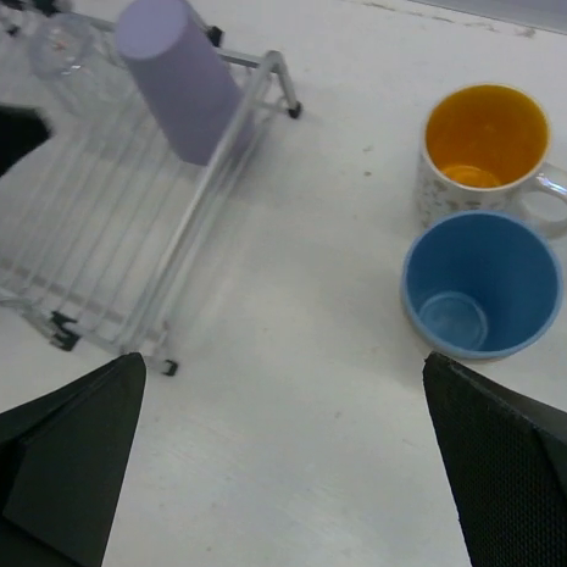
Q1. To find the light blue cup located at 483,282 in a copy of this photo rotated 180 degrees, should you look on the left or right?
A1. Left

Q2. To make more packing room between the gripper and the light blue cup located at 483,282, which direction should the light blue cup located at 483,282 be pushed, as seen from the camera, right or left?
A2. Right

